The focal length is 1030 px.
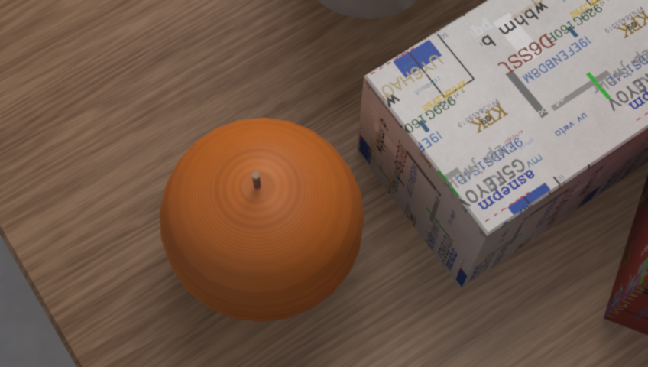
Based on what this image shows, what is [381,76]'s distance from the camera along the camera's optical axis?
36.0 cm

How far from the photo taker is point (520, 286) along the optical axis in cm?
40.3

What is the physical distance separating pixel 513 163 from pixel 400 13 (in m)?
0.12

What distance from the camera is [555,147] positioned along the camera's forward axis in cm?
35.1

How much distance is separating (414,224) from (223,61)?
10.8 cm

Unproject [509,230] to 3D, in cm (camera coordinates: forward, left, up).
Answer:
(35.7, -6.4, -1.6)

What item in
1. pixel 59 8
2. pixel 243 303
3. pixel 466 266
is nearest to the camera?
pixel 243 303

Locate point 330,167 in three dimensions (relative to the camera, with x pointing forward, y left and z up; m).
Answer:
(0.358, -0.002, 0.005)

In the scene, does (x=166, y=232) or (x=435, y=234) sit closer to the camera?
(x=166, y=232)

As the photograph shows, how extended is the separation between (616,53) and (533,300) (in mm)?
101

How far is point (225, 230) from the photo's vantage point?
13.49 inches

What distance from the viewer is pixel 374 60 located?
0.44 metres

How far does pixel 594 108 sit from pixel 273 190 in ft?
0.37

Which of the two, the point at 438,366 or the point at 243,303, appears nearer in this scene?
the point at 243,303

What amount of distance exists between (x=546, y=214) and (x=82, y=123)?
191 mm

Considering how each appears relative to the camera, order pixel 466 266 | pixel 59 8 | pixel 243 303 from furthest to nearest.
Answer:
1. pixel 59 8
2. pixel 466 266
3. pixel 243 303

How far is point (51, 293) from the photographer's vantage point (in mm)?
401

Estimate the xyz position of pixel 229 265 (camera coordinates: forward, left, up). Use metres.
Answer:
(0.344, 0.031, -0.027)

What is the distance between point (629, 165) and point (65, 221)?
8.77 inches

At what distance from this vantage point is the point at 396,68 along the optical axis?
0.36m

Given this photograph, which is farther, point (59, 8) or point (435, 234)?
point (59, 8)

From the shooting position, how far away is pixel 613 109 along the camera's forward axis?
1.168 feet

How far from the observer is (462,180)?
1.135 feet
